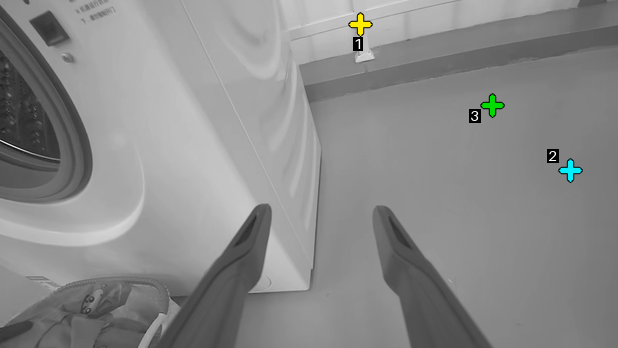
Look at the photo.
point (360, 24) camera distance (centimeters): 87.3
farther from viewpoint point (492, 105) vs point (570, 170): point (492, 105)
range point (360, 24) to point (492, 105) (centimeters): 50.2
